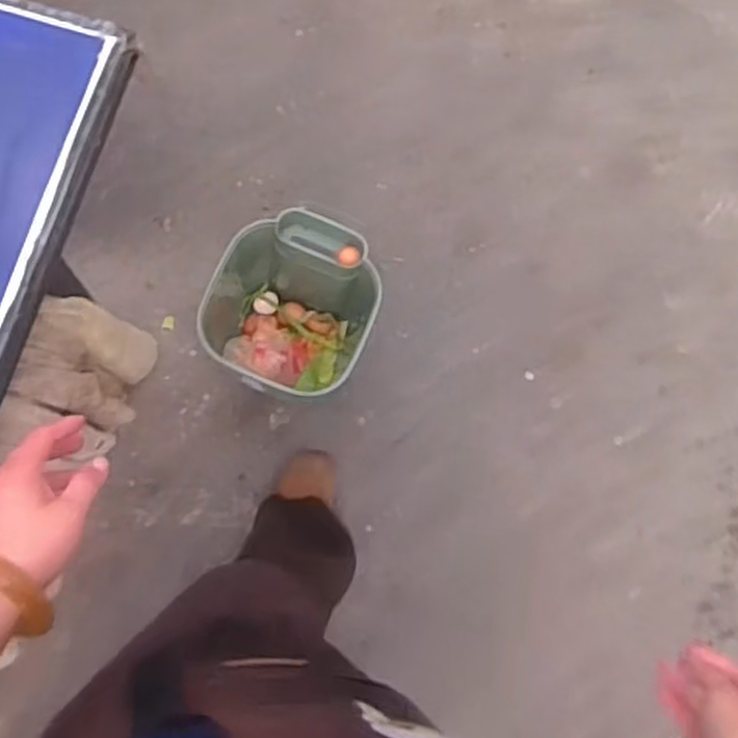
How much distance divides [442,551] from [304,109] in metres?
0.905

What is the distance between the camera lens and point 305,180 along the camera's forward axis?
1.579 m

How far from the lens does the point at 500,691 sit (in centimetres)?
147.6

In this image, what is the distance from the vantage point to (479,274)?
1593 millimetres

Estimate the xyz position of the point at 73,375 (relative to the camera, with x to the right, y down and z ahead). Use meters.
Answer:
(-0.410, 0.010, 1.092)

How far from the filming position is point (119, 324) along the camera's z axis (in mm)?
1226

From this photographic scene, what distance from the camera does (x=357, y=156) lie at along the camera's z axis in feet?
5.285

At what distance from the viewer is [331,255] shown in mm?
1298

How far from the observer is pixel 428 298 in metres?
1.569

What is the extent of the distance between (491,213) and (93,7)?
96.5 centimetres

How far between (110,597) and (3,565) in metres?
0.972

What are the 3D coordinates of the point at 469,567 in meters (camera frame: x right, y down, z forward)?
(0.176, 0.352, 1.506)

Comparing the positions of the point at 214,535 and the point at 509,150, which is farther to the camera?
the point at 509,150

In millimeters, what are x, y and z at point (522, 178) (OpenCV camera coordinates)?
(308, -387, 1643)

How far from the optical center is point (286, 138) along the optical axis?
160.0 centimetres

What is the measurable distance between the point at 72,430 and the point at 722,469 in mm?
1343

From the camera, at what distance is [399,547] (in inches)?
58.82

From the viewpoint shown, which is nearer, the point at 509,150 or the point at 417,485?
the point at 417,485

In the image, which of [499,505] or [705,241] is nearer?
[499,505]

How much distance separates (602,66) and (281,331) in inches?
35.30

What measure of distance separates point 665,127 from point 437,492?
90.0 cm
